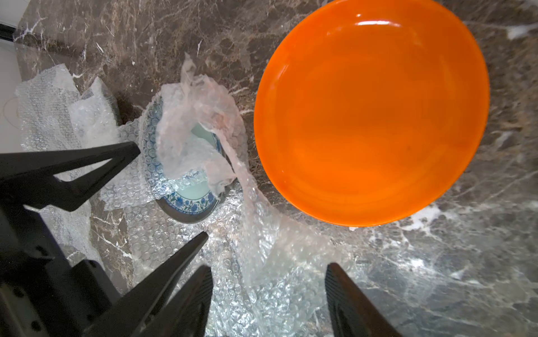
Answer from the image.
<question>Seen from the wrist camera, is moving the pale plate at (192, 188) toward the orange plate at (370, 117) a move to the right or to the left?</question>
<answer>right</answer>
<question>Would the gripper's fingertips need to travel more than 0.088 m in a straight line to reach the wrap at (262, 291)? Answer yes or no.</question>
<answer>yes</answer>
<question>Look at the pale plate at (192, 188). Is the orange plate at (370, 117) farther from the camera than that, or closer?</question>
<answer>closer</answer>
